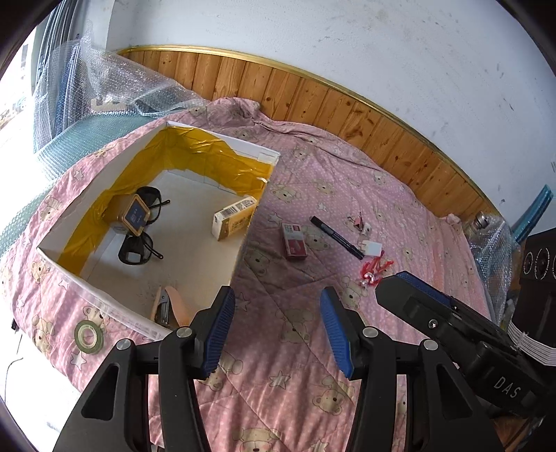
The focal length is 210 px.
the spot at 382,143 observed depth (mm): 602
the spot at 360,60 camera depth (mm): 432
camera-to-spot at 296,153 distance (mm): 571
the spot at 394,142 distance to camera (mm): 586
